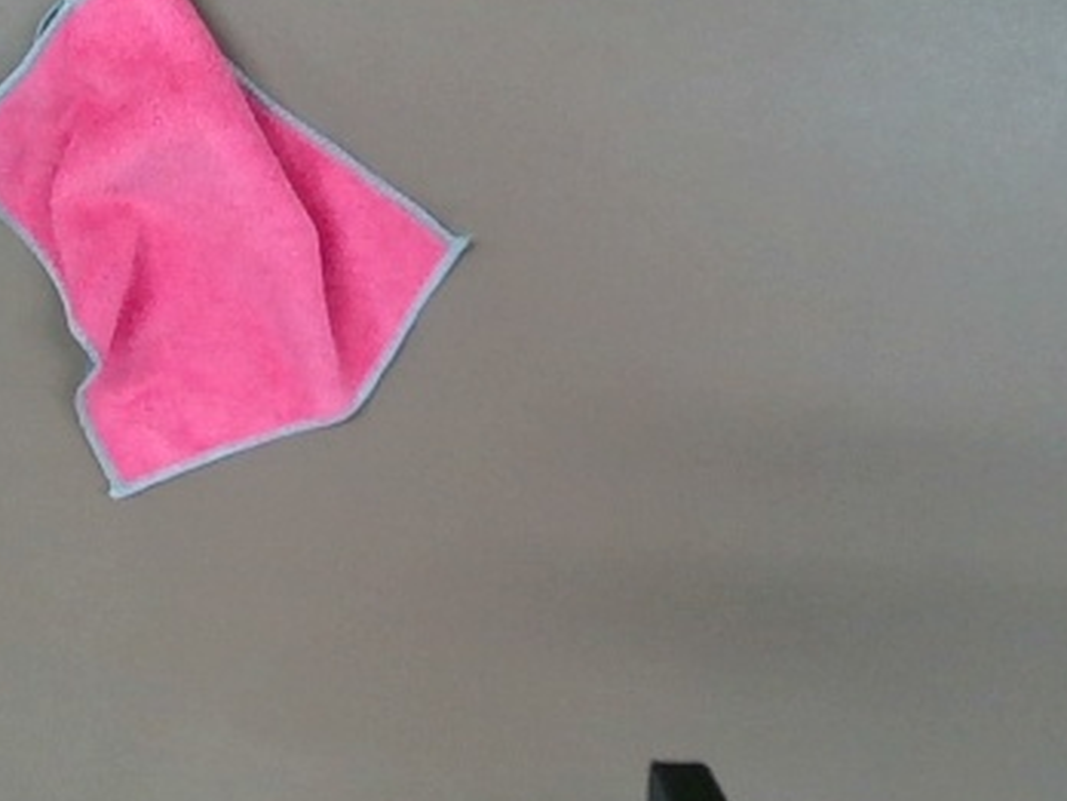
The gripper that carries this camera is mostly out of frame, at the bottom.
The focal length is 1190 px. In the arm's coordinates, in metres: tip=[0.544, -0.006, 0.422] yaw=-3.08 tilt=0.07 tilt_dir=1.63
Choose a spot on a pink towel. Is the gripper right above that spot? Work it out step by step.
Pink towel: pixel (240, 271)
Where the gripper would land: (356, 314)
Offset right in the picture ≈ -0.056 m
Offset up in the picture ≈ 0.022 m
Picture right, in the arm's axes = (cos(yaw), sin(yaw)) = (cos(-3.08), sin(-3.08)) = (-0.998, -0.062)
Picture up, in the arm's axes = (-sin(yaw), cos(yaw)) = (0.062, -0.998)
Move = offset right × picture right + offset up × picture up = -0.056 × (-0.998, -0.062) + 0.022 × (0.062, -0.998) = (0.057, -0.018) m
Goal = tip + move = (0.544, -0.006) + (0.057, -0.018) = (0.601, -0.024) m
Distance to move = √(0.057² + (-0.018)²) = 0.060 m
Lined up (within 0.02 m)? 0.060 ≥ 0.02, so no
